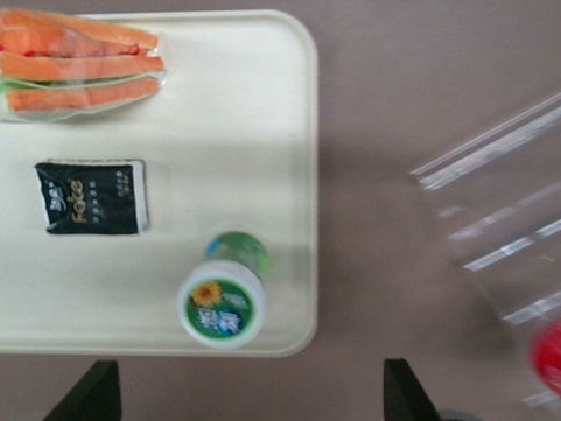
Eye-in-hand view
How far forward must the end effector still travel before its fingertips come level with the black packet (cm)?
Estimated 17.4 centimetres.
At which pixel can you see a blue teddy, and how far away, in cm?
I can't tell, because I don't see any blue teddy.
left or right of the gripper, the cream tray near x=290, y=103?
Should be right.
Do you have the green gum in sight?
Yes.
